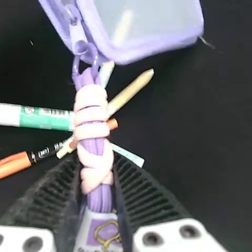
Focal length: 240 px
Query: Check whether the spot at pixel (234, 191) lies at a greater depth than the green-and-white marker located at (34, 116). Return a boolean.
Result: true
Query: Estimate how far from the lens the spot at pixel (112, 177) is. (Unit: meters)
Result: about 0.112 m
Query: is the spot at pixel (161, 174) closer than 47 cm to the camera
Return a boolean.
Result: true
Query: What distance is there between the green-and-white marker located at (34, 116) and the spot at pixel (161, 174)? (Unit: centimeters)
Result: about 15.6 cm
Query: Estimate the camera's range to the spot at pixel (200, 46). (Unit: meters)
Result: about 0.286 m
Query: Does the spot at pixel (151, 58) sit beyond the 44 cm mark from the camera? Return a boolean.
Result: false
